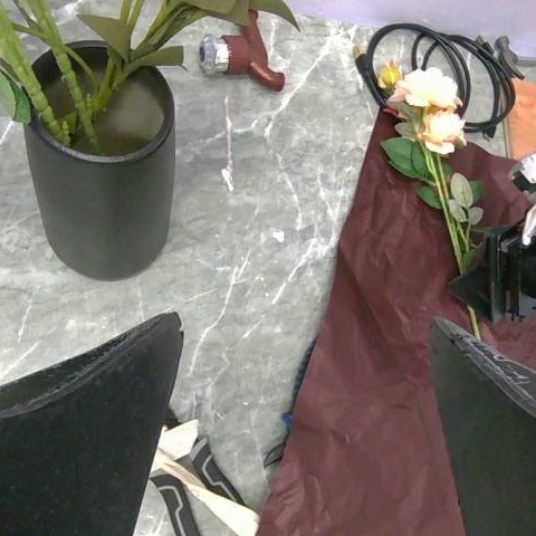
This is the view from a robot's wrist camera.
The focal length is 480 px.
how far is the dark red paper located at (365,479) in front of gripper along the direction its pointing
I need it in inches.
2.1 inches

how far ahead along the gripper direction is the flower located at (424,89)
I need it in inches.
15.4 inches

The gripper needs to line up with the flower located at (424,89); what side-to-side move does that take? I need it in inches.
right by 4.3 inches

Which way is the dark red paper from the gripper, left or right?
right

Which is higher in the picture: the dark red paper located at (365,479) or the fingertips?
the fingertips

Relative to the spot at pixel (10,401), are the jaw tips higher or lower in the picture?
higher

